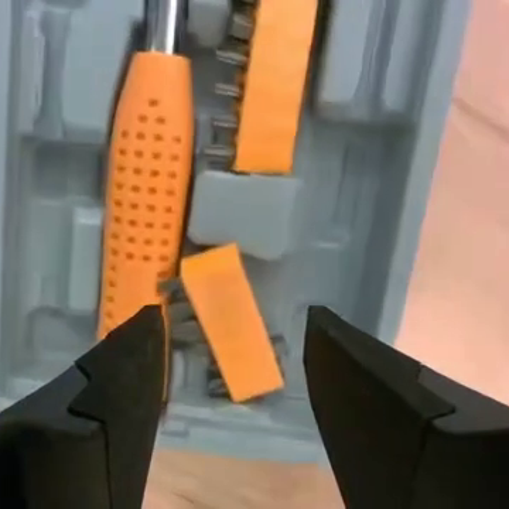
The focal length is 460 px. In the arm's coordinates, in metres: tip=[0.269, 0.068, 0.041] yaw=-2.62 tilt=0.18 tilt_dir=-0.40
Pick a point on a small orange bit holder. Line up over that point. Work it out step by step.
Small orange bit holder: at (231, 318)
Spot straight below the gripper: (250, 301)
Gap right in the picture ≈ -0.005 m
Gap up in the picture ≈ -0.005 m
Picture right, in the arm's axes = (cos(yaw), sin(yaw)) = (cos(-2.62), sin(-2.62)) = (-0.867, -0.498)
Picture up, in the arm's axes = (-sin(yaw), cos(yaw)) = (0.498, -0.867)
Move = gap right × picture right + gap up × picture up = -0.005 × (-0.867, -0.498) + (-0.005) × (0.498, -0.867) = (0.002, 0.007) m
Goal = tip + move = (0.269, 0.068) + (0.002, 0.007) = (0.271, 0.075) m
Distance to move = √(0.002² + 0.007²) = 0.007 m
Lined up already (within 0.02 m)? 0.007 < 0.02, so yes
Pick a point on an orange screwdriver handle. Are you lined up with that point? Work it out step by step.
Orange screwdriver handle: at (137, 212)
Spot straight below the gripper: (250, 301)
Gap right in the picture ≈ -0.032 m
Gap up in the picture ≈ 0.025 m
Picture right, in the arm's axes = (cos(yaw), sin(yaw)) = (cos(-2.62), sin(-2.62)) = (-0.867, -0.498)
Picture up, in the arm's axes = (-sin(yaw), cos(yaw)) = (0.498, -0.867)
Move = gap right × picture right + gap up × picture up = -0.032 × (-0.867, -0.498) + 0.025 × (0.498, -0.867) = (0.040, -0.006) m
Goal = tip + move = (0.269, 0.068) + (0.040, -0.006) = (0.309, 0.062) m
Distance to move = √(0.040² + (-0.006)²) = 0.040 m
Lined up (within 0.02 m)? 0.040 ≥ 0.02, so no
